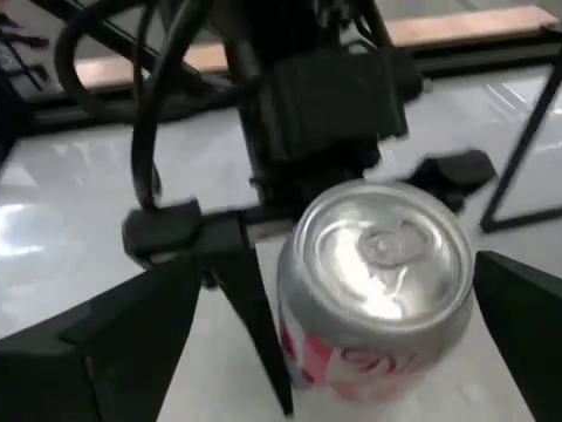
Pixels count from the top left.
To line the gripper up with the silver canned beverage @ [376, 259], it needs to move 0.4 in right.
